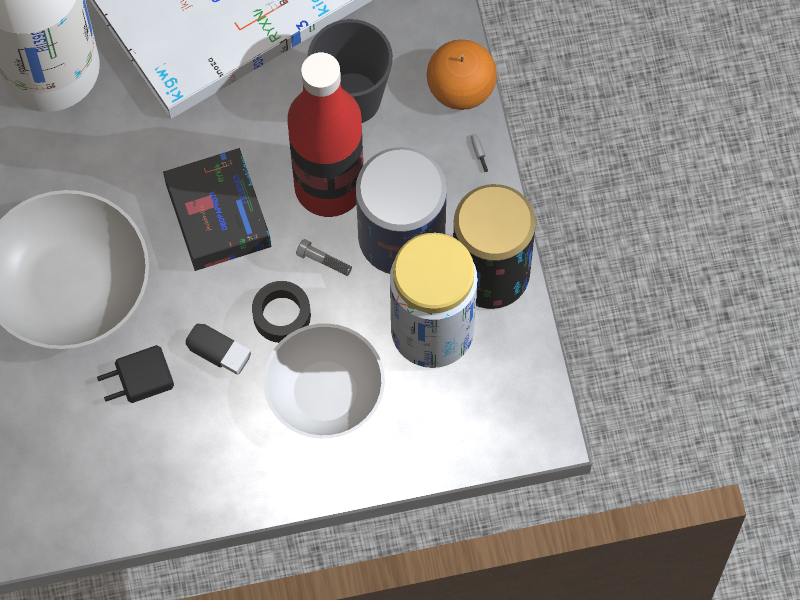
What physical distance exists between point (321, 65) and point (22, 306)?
360mm

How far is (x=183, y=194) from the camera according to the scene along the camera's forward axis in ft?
7.706

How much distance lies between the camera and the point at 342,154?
2255mm

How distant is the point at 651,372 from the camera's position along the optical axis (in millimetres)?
2972

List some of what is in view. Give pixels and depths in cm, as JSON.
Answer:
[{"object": "bolt", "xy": [322, 257], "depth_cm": 234.6}, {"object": "box", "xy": [217, 209], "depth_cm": 234.4}]

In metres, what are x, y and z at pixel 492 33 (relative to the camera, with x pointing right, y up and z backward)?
(0.103, 0.298, -3.112)

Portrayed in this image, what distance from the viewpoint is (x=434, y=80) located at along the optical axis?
2.370 m

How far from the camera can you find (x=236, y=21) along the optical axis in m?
2.412

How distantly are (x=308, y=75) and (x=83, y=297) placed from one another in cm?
31.6

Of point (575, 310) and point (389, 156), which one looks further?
point (575, 310)

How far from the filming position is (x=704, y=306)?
299.8cm

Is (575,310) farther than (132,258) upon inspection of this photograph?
Yes

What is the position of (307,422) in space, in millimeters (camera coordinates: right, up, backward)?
(-76, -101, -2300)

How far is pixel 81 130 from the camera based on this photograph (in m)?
2.401

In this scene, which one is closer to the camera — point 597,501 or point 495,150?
point 495,150

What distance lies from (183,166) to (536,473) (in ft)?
1.301

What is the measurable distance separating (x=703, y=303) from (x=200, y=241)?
0.830m

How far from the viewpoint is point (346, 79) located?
94.97 inches
